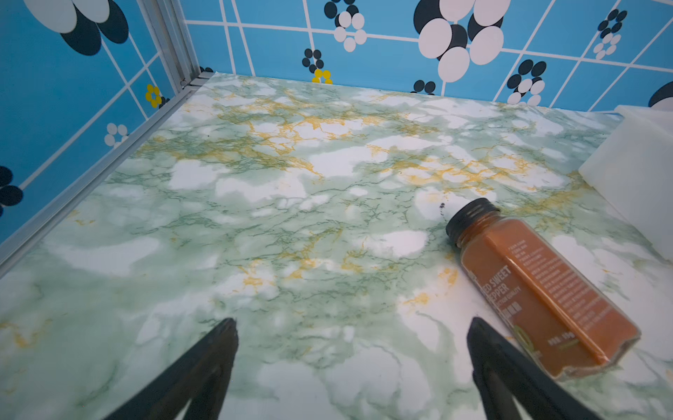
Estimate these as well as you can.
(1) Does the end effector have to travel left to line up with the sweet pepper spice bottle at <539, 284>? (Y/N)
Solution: N
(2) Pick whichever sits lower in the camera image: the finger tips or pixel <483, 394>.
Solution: pixel <483, 394>
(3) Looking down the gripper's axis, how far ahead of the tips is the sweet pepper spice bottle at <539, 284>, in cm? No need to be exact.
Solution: roughly 4 cm
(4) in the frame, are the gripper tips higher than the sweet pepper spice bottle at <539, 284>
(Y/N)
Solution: N
